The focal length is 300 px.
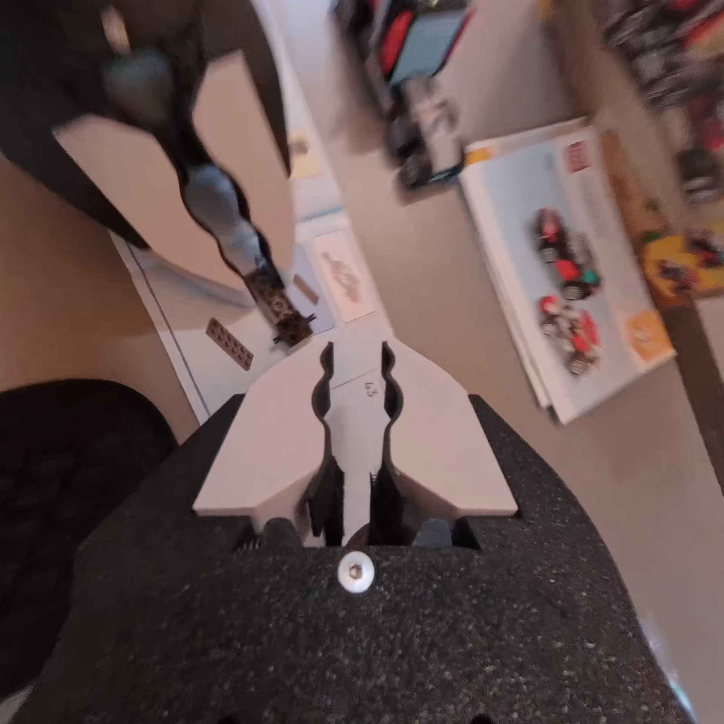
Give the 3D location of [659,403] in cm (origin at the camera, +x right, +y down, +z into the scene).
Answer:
(24.9, 3.5, 25.4)

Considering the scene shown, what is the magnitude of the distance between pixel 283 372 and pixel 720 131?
28.9 cm

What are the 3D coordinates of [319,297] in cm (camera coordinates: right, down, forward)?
(-2.6, -4.0, 18.8)

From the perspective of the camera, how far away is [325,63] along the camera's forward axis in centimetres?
19.2

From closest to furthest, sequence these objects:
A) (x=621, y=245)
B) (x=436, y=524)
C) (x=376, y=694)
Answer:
(x=376, y=694)
(x=436, y=524)
(x=621, y=245)

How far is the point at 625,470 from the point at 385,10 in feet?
1.128

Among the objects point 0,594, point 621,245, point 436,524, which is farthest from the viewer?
point 621,245

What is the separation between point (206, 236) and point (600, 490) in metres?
0.314

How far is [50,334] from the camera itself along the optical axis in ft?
0.504

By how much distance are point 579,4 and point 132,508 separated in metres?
0.376

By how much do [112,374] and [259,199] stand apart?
0.119 metres

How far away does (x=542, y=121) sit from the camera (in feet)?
0.766

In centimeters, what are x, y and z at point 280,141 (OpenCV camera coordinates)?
(-3.5, -9.3, 12.9)

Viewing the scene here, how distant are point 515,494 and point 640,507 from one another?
27.5 cm

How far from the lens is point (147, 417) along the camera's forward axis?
155 mm

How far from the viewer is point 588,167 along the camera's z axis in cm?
23.9

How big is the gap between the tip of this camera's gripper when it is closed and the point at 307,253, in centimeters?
7.8

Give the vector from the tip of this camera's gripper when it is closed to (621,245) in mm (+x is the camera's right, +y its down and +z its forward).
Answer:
(212, -86, 102)

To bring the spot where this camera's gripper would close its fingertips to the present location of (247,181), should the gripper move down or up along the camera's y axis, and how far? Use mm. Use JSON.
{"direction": "up", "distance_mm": 70}

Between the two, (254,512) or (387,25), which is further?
(387,25)

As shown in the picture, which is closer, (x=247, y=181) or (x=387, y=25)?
(x=247, y=181)

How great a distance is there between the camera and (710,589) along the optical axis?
25.8cm

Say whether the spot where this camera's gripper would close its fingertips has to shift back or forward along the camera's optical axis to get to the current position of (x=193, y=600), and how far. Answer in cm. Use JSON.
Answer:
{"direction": "back", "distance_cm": 9.8}

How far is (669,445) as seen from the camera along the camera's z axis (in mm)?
255

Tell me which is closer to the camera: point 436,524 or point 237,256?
point 436,524

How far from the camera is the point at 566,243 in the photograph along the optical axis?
234mm

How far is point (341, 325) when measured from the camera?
0.626 ft
